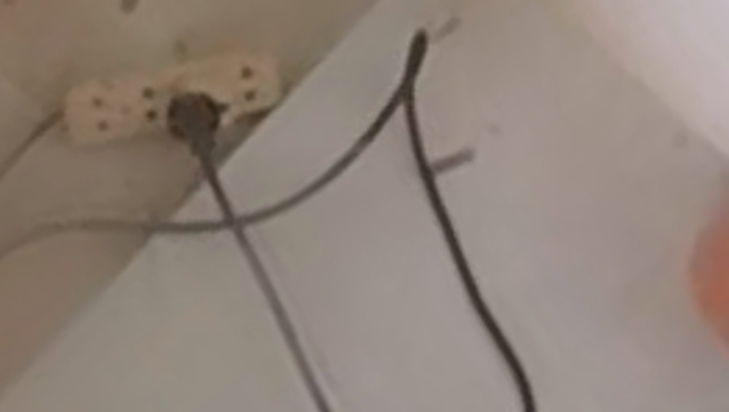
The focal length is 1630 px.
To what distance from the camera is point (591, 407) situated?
1093mm

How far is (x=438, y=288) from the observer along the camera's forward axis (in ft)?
3.639

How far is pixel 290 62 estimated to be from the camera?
3.839ft

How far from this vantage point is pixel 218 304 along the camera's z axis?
3.629ft

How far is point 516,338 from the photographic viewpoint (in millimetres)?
1103

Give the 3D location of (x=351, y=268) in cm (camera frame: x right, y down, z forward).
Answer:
(-0.9, 4.2, 110.5)

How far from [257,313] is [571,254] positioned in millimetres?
219

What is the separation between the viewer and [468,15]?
46.07 inches

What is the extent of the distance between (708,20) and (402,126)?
21.7cm

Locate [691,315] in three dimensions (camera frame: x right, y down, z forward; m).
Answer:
(0.223, 0.075, 1.128)

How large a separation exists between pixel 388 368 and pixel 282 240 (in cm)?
11.1

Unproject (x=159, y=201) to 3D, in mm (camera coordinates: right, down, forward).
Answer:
(-143, -3, 1135)

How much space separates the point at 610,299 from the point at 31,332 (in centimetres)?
39.2

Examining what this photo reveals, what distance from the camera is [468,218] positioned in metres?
1.123

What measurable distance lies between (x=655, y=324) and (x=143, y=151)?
1.223 feet

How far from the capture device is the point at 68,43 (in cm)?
116.1

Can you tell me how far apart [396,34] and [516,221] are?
0.154 m

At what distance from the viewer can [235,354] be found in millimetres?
1093
